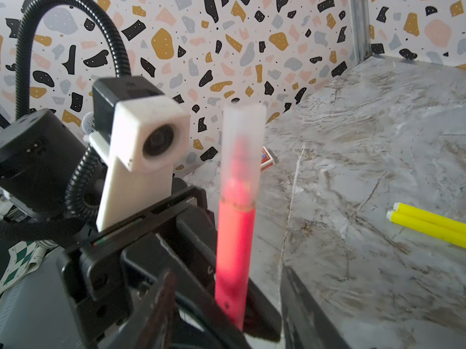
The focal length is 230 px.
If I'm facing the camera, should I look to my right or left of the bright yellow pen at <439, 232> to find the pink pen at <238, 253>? right
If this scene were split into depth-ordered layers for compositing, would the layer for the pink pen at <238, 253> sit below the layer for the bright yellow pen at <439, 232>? no
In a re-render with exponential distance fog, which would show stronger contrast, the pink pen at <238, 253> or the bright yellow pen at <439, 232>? the pink pen
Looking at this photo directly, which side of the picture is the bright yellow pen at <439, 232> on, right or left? right
